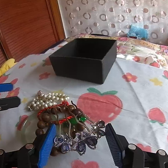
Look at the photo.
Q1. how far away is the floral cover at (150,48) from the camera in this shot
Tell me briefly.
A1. About 97.3 centimetres from the camera.

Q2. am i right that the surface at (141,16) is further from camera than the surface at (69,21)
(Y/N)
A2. N

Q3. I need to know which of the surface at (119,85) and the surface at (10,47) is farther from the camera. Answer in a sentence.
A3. The surface at (10,47) is further.

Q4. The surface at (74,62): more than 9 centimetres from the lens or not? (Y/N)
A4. Y

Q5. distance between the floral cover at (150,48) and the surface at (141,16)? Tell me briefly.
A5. ~93.4 centimetres

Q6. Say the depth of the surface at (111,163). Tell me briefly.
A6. 10.4 centimetres.

